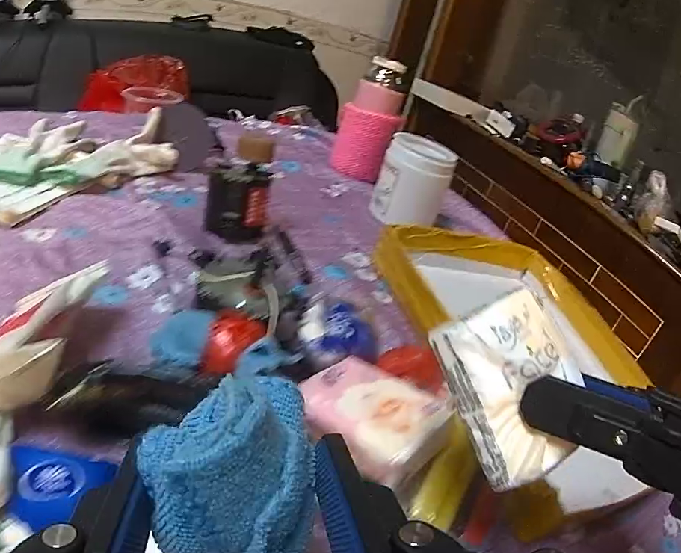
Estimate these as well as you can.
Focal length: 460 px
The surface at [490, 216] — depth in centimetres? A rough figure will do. 125 cm
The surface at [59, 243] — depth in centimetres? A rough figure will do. 32 cm
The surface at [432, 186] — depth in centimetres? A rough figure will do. 53 cm
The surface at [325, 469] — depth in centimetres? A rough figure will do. 10 cm
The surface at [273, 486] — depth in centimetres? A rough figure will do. 9 cm
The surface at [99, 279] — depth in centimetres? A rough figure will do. 25 cm
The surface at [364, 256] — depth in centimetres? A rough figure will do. 47 cm
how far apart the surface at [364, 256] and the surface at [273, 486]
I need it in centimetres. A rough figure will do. 39 cm
